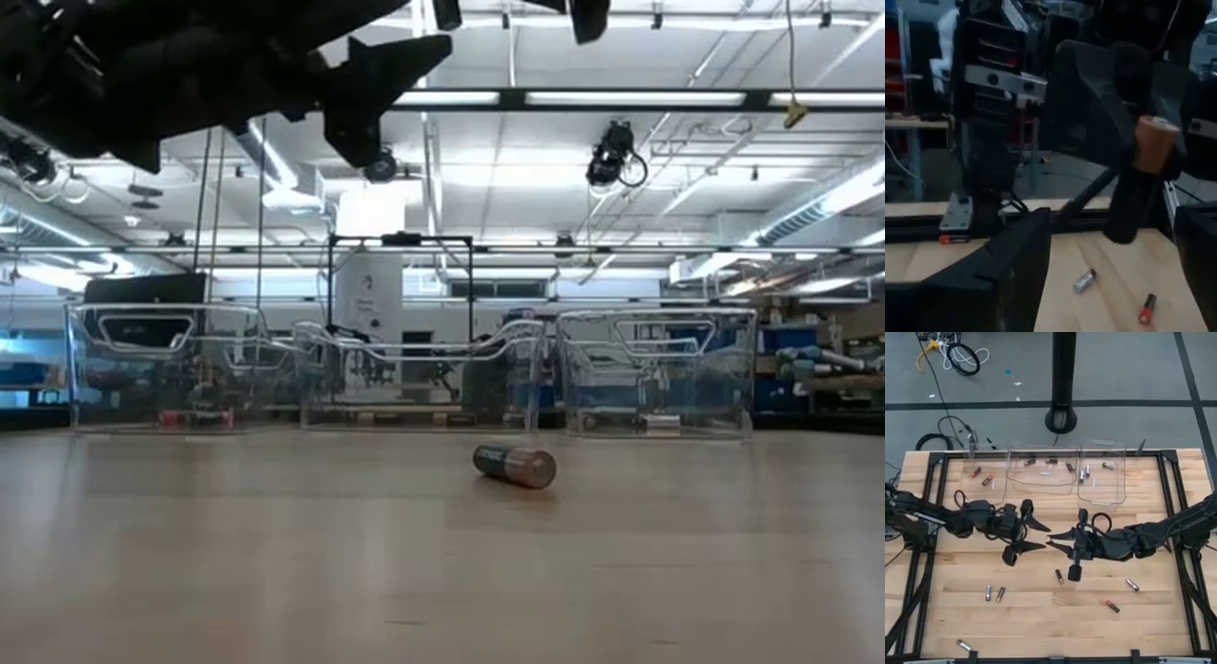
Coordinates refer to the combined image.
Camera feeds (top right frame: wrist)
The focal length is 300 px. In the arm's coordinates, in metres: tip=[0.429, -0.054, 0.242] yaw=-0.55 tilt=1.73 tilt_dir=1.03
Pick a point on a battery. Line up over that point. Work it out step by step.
Battery: pixel (1139, 181)
Spot straight below the gripper: (1110, 220)
Offset right in the image ≈ 0.009 m
Offset up in the image ≈ 0.001 m
Image right, in the arm's axes = (cos(yaw), sin(yaw)) = (cos(-0.55), sin(-0.55)) = (0.853, -0.523)
Image up, in the arm's axes = (-sin(yaw), cos(yaw)) = (0.523, 0.853)
Move = offset right × image right + offset up × image up = 0.009 × (0.853, -0.523) + 0.001 × (0.523, 0.853) = (0.008, -0.004) m
Goal = tip + move = (0.429, -0.054) + (0.008, -0.004) = (0.437, -0.058) m
Length of the move = √(0.008² + (-0.004)²) = 0.009 m
Lined up before the move (within 0.02 m)? 0.009 < 0.02, so yes
